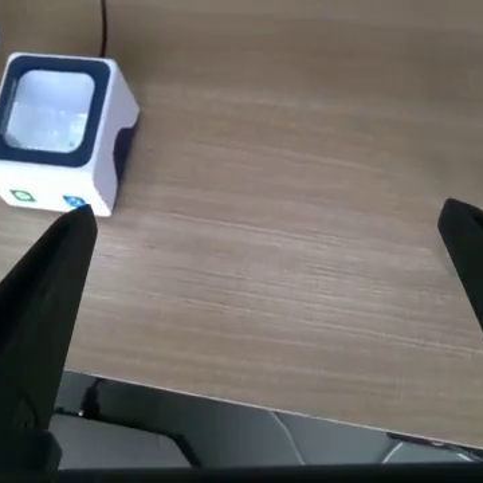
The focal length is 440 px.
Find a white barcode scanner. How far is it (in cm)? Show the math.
Position in the image: (65, 113)
Endpoints: (40, 209), (82, 57)
Size in the image = sqrt((82 - 40)^2 + (209 - 57)^2) = 158 px
Actual size ≈ 12.7 cm
Depth = focal length * actual size / size in the image = 440 * 12.7 / 158 = 35.4 cm
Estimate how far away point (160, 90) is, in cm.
41.3
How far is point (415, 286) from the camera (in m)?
0.334
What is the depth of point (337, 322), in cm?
32.6
